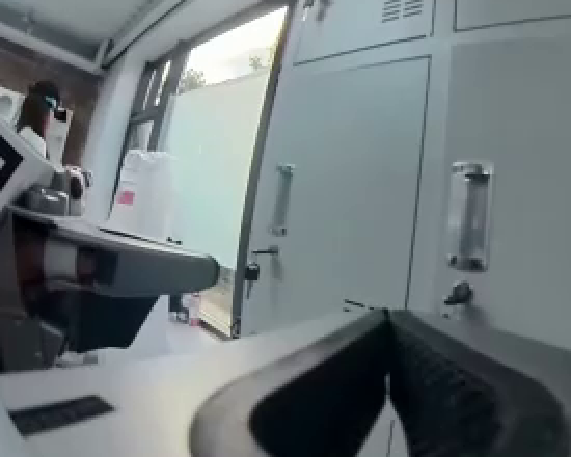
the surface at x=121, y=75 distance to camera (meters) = 3.377
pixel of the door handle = x=470, y=217
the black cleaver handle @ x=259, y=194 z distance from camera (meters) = no black cleaver handle in view
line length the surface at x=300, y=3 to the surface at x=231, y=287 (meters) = 1.640
